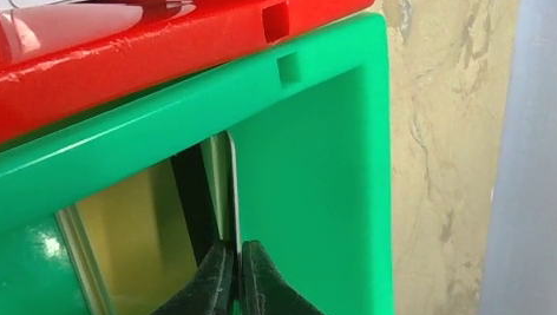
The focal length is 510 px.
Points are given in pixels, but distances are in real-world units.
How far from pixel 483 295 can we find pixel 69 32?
17.11 inches

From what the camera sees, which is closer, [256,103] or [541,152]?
[256,103]

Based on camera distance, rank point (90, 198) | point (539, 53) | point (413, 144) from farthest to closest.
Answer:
point (539, 53) > point (413, 144) > point (90, 198)

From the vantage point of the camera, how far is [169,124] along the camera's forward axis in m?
0.089

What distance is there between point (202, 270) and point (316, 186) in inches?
2.00

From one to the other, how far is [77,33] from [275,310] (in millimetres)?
59

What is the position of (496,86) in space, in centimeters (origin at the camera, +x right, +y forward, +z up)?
(14.9, 36.8, 4.8)

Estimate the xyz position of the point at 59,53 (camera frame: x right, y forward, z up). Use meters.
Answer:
(-0.033, 0.076, 0.016)

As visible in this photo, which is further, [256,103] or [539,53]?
[539,53]

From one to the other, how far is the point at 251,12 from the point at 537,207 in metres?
0.390

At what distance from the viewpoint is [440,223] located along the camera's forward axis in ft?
1.165

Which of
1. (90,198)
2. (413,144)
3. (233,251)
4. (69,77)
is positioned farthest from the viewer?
(413,144)

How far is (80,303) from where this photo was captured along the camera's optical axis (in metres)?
0.166

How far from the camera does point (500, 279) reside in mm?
449

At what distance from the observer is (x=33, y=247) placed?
0.497 feet

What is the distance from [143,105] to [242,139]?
0.256ft

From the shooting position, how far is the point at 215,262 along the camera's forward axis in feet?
0.383

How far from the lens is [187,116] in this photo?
9.1 cm

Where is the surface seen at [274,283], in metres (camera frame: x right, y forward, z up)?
(-0.001, 0.104, -0.026)

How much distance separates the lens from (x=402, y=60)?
28.1 centimetres

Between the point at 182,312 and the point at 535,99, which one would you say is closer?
the point at 182,312

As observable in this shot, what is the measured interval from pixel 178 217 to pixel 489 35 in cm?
25.7

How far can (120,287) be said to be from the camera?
6.70 inches
